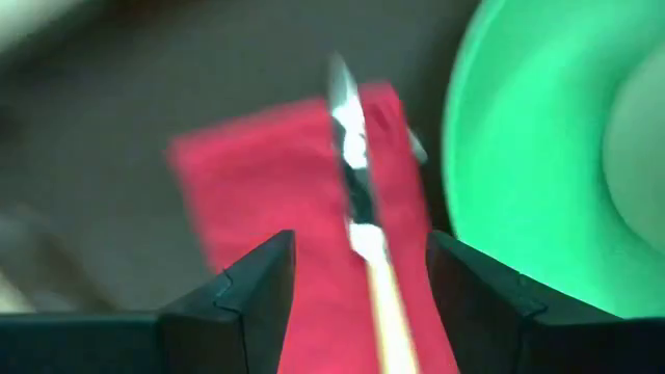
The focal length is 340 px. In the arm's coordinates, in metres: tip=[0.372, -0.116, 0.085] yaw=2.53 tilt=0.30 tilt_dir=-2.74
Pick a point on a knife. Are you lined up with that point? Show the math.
Knife: at (357, 217)
Where the gripper would land: (332, 213)
Error right in the picture ≈ 0.014 m
Error up in the picture ≈ -0.002 m
Picture right, in the arm's axes = (cos(yaw), sin(yaw)) = (cos(2.53), sin(2.53)) = (-0.819, 0.574)
Picture up, in the arm's axes = (-sin(yaw), cos(yaw)) = (-0.574, -0.819)
Move = error right × picture right + error up × picture up = 0.014 × (-0.819, 0.574) + (-0.002) × (-0.574, -0.819) = (-0.010, 0.010) m
New position = tip + move = (0.372, -0.116) + (-0.010, 0.010) = (0.362, -0.106) m
Distance to move = √((-0.010)² + 0.010²) = 0.014 m
Lined up (within 0.02 m)? 0.014 < 0.02, so yes
